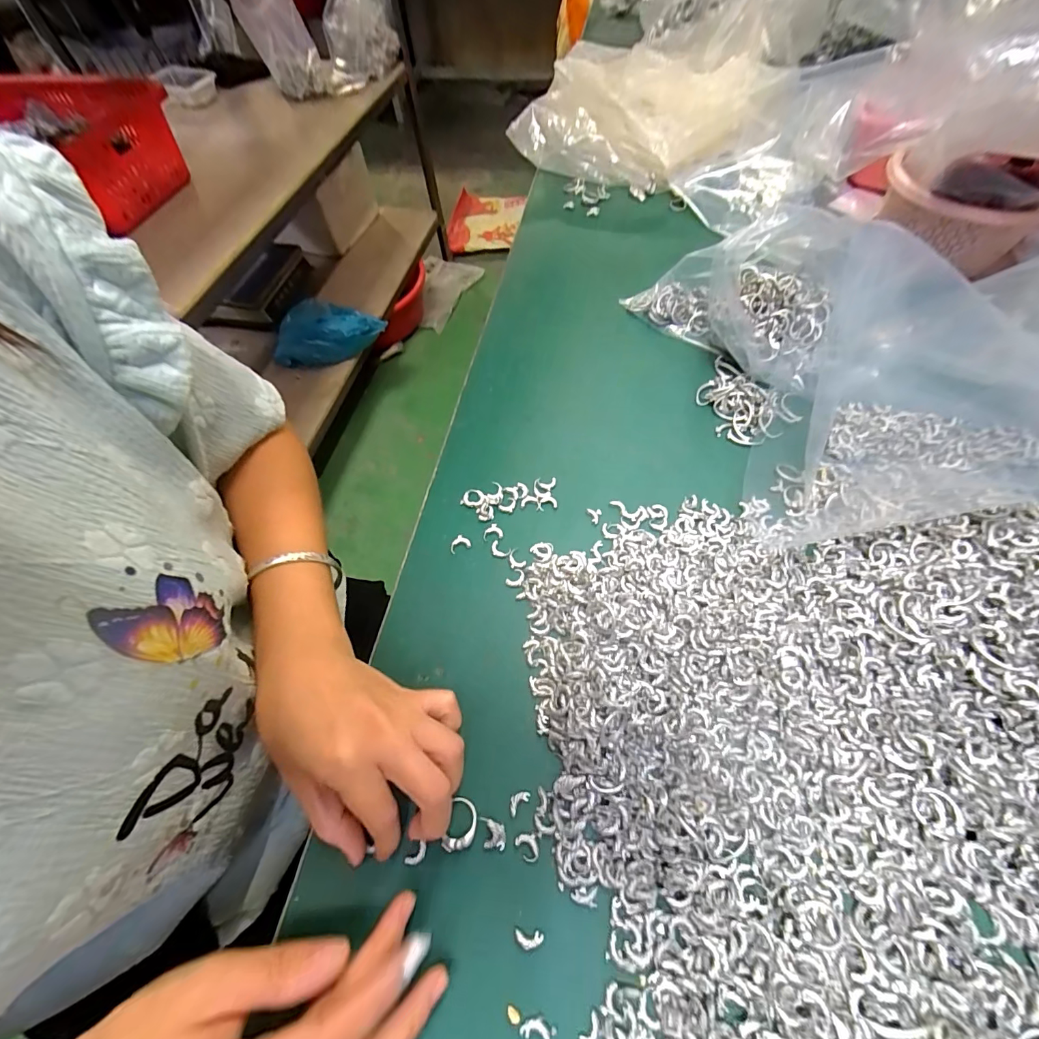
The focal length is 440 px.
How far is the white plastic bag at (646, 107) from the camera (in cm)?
61.6
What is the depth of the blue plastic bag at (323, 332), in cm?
116.6
